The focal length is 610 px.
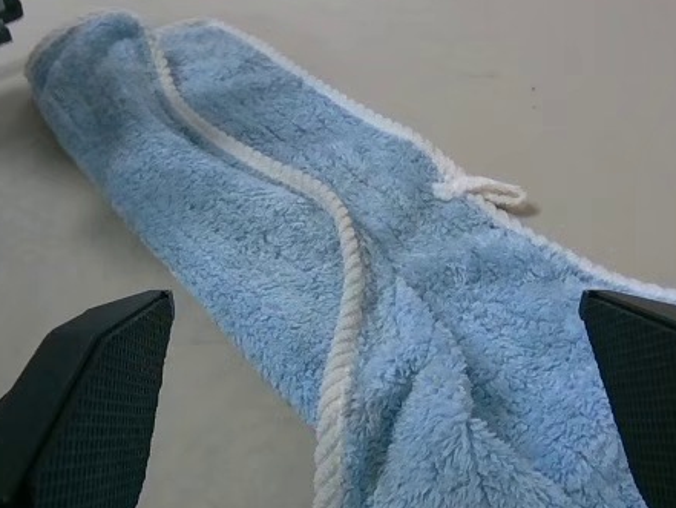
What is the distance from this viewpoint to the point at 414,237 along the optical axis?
0.767 ft

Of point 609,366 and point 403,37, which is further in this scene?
point 403,37

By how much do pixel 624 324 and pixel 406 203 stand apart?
160 millimetres

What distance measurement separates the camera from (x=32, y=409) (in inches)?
2.49

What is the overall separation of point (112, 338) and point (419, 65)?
28.0 centimetres

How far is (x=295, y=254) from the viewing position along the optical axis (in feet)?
0.745

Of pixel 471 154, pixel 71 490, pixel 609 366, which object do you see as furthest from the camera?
pixel 471 154

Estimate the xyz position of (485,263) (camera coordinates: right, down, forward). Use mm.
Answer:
(53, 3, 221)

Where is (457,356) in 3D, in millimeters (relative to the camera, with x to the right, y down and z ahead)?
(35, 30, 182)

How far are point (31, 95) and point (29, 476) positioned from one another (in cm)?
31.6

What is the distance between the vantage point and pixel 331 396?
0.592ft

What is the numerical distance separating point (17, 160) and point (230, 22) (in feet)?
0.488

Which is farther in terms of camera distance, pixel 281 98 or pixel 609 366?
pixel 281 98

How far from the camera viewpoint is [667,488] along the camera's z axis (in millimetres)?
81

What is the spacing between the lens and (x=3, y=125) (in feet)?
1.004

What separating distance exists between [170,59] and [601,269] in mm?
241

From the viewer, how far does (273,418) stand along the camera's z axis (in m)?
0.194

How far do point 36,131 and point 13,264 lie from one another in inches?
3.54

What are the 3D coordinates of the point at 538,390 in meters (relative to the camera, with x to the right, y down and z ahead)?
(0.060, 0.041, 0.184)

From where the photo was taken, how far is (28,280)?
0.240 meters

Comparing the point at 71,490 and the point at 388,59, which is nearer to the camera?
the point at 71,490

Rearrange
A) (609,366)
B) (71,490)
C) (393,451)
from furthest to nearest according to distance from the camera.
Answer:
(393,451)
(609,366)
(71,490)

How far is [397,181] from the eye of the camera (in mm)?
256
